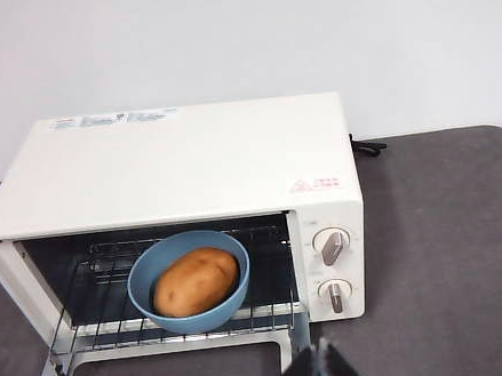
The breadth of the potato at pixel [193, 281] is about 59 millimeters.
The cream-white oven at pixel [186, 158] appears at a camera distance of 531 millimeters.
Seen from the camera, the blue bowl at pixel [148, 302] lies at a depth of 516 millimeters.
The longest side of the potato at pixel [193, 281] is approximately 91 millimeters.
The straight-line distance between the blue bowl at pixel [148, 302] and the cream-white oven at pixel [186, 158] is 152 millimeters.
